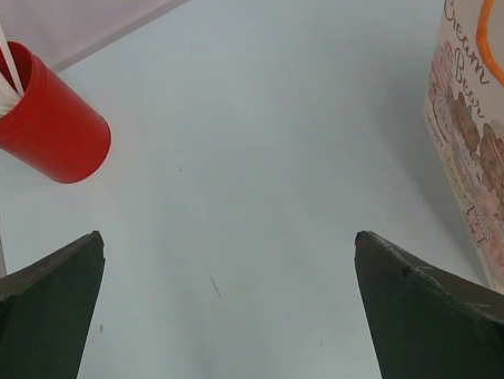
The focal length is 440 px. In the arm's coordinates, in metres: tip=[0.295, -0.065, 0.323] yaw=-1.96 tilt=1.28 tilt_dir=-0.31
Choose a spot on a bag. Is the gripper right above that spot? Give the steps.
Bag: pixel (503, 110)
Where the gripper would land: (316, 324)
Error right in the picture ≈ 0.139 m
Error up in the picture ≈ 0.101 m
Picture right, in the arm's axes = (cos(yaw), sin(yaw)) = (cos(-1.96), sin(-1.96)) = (-0.379, -0.925)
Picture up, in the arm's axes = (-sin(yaw), cos(yaw)) = (0.925, -0.379)
Move = error right × picture right + error up × picture up = 0.139 × (-0.379, -0.925) + 0.101 × (0.925, -0.379) = (0.041, -0.167) m
New position = tip + move = (0.295, -0.065) + (0.041, -0.167) = (0.336, -0.232) m
Distance to move = √(0.041² + (-0.167)²) = 0.172 m
Lined up (within 0.02 m)? 0.172 ≥ 0.02, so no
